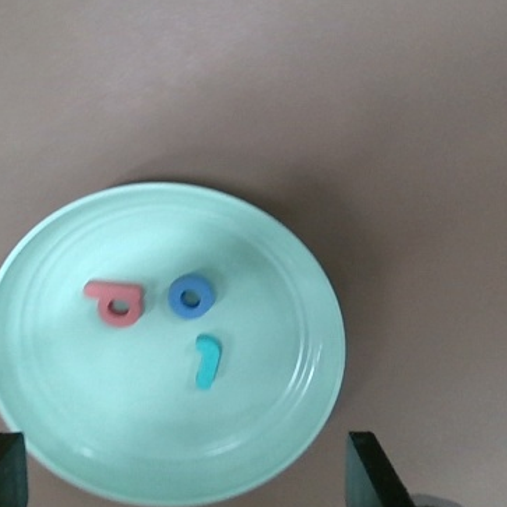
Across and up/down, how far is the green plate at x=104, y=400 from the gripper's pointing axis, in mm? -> left by 60 mm, down by 47 mm
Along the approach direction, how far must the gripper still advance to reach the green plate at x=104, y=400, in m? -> about 0.154 m
